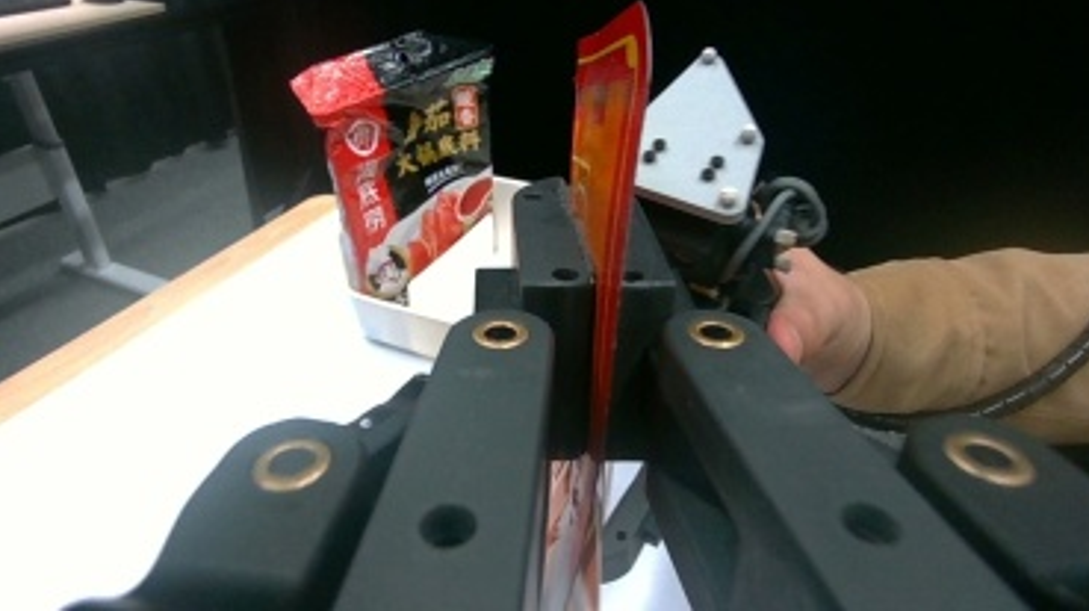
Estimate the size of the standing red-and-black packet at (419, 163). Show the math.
Physical size ~ 15.8 cm
Edge pixels: (384, 43), (445, 249)
Size in the image = sqrt((445 - 384)**2 + (249 - 43)**2) = 215 px
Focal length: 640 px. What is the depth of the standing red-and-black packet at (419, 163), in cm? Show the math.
Depth = focal length * physical size / size in the image = 640 * 15.8 / 215 = 47.0 cm
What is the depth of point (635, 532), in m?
0.201
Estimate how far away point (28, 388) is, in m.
0.468
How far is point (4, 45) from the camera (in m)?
1.032
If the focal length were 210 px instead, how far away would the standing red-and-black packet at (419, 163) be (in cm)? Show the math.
Depth = focal length * physical size / size in the image = 210 * 15.8 / 215 = 15.4 cm
